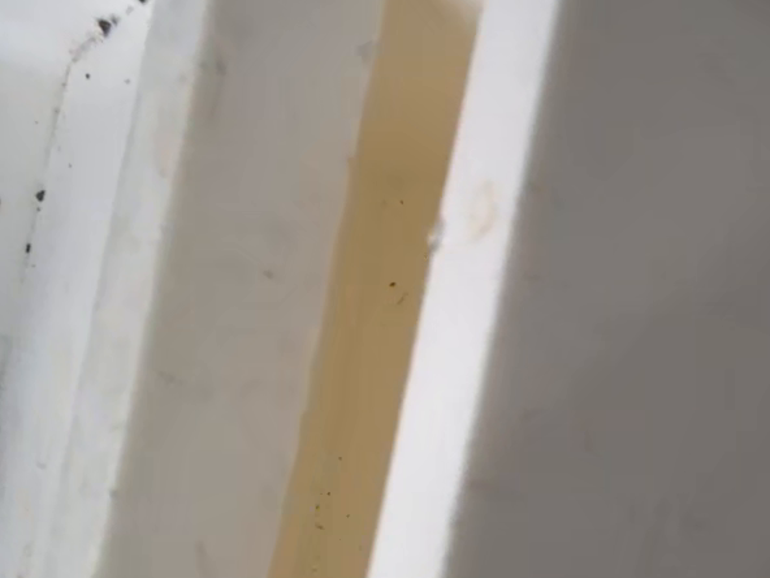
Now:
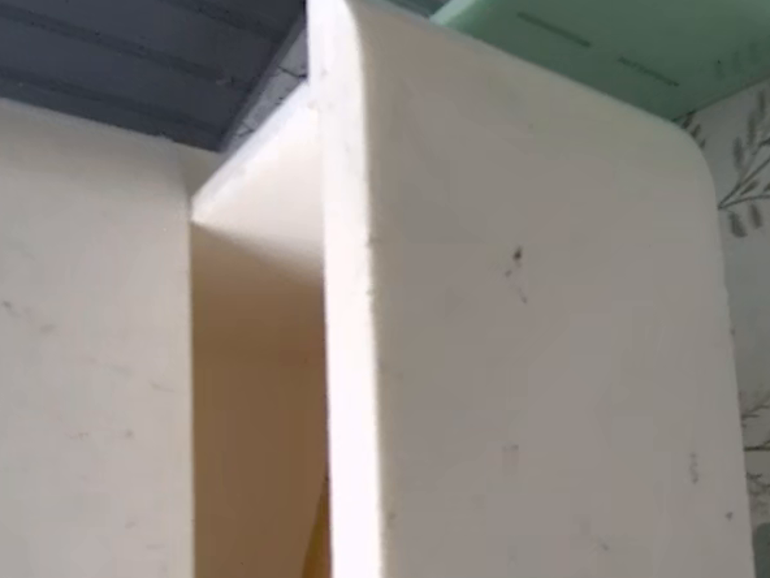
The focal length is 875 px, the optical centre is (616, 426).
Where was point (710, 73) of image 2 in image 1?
out of view
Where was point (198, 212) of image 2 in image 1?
moved
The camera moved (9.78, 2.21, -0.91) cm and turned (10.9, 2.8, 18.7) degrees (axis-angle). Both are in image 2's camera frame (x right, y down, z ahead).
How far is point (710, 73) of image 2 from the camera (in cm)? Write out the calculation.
In image 1: out of view, so can't triangulate
Depth by eye ~ 25.6 cm
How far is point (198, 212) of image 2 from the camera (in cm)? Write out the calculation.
In image 1: it moved, so can't triangulate
Depth by eye ~ 17.3 cm
